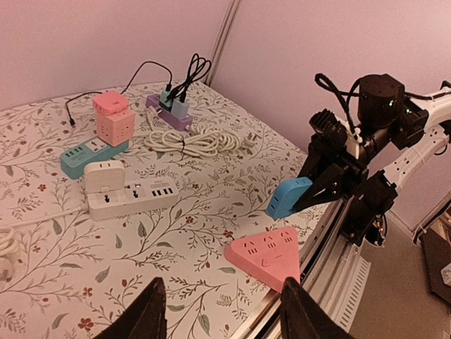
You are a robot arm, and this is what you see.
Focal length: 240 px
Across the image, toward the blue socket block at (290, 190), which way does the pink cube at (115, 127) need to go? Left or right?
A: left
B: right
B
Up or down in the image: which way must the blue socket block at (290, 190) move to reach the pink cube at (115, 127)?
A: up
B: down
A
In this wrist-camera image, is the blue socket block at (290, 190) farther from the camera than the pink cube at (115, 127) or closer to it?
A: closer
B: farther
A
